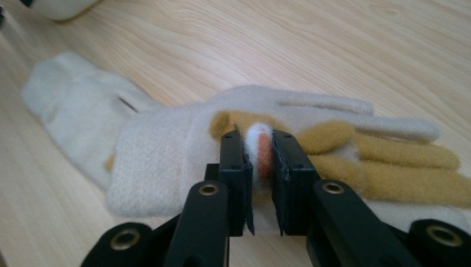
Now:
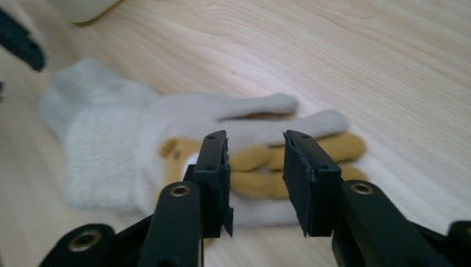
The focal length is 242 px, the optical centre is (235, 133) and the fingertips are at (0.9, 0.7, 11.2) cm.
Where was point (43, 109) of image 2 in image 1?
[26, 96]
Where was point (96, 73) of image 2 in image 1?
[75, 65]
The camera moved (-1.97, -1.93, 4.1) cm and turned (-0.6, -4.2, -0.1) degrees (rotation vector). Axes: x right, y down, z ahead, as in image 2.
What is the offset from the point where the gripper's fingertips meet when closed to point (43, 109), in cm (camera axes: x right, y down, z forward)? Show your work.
Match in image 1: (26, 96)
Lens distortion: small
Corrected for the turn = (26, 96) rotated by (0.6, 4.2, 0.1) degrees = (55, 95)
Shift in y = 95 - 109 = -14 px
Pixels from centre = 95 - 133 = -38 px
Depth = (focal length × move down - pixels from centre × move ahead) / shift = (242 × (-1.93) - (-38) × 4.1) / (-14) = (-467.06 - (-155.8)) / (-14) = -311.26 / (-14) = 22.2 cm
Right of the camera = (x - centre x) × depth / focal length = (43 - 235) × 22.2 / 242 = -17.6 cm
Down from the camera = (y - centre y) × depth / focal length = (109 - 133) × 22.2 / 242 = -2.2 cm
Offset = (right, down, depth) - fingertips = (-17.6, -2.2, 22.2) - (0.9, 0.7, 11.2) = (-18.5, -2.9, 11.0) cm
Is that point where the fingertips would close? no
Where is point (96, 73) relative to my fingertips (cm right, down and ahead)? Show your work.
Match in image 1: (75, 65)
Lens distortion: small
Corrected for the turn = (75, 65) rotated by (0.6, 4.2, 0.1) degrees = (99, 65)
Shift in y = 65 - 73 = -8 px, too small to triangulate
Estimated depth ≈ 22.2 cm
Right of the camera = (x - centre x) × depth / focal length = (96 - 235) × 22.2 / 242 = -12.8 cm
Down from the camera = (y - centre y) × depth / focal length = (73 - 133) × 22.2 / 242 = -5.5 cm
Offset = (right, down, depth) - fingertips = (-12.8, -5.5, 22.2) - (0.9, 0.7, 11.2) = (-13.7, -6.2, 11.0) cm
Is that point where the fingertips would close? no
